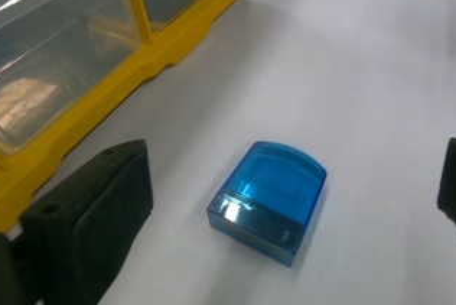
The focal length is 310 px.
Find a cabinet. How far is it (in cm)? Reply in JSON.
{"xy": [93, 45], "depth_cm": 19.6}
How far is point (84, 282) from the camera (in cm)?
6.2
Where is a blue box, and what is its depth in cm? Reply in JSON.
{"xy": [267, 201], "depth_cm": 16.6}
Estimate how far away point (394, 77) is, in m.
0.27
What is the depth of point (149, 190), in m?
0.09
